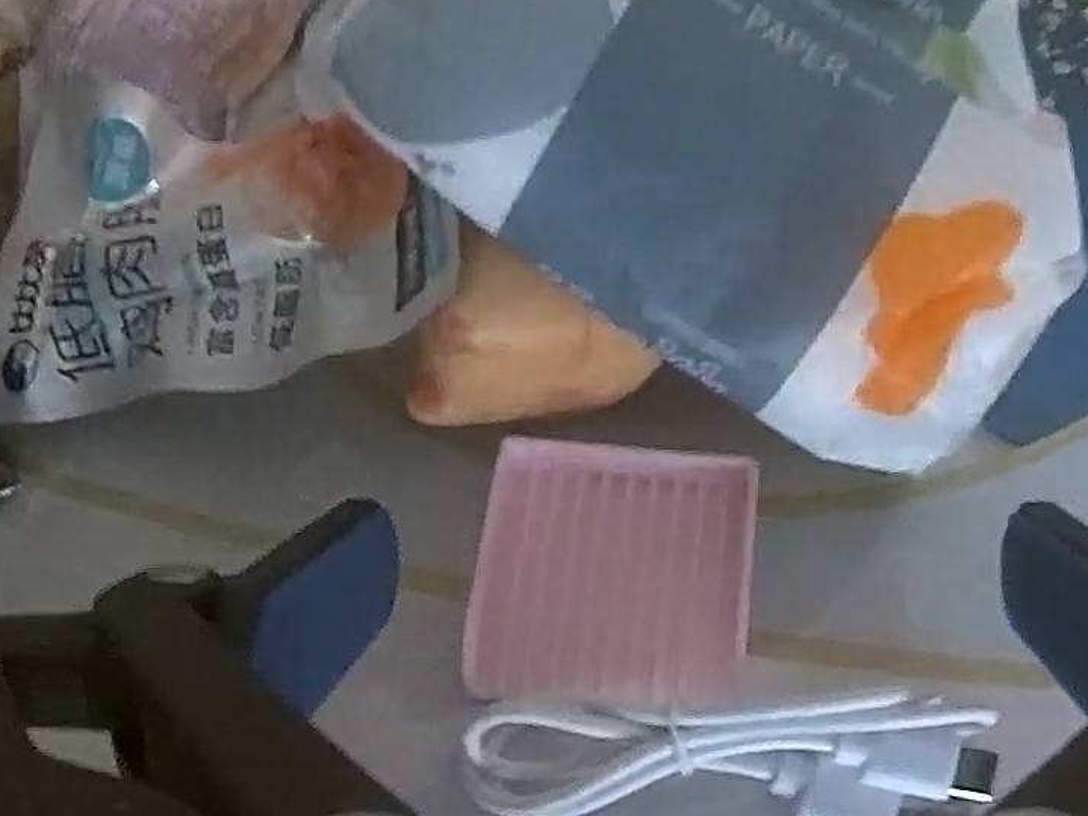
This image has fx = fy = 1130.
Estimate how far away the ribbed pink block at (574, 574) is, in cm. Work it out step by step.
Physical span ≈ 4.3 cm
Edges: (477, 566), (750, 590)
Span in the image = sqrt((750 - 477)^2 + (590 - 566)^2) = 274 px
Distance = focal length * physical span / span in the image = 1130 * 4.3 / 274 = 17.7 cm
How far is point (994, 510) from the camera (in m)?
0.184
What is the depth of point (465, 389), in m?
0.168
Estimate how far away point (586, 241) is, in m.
0.153
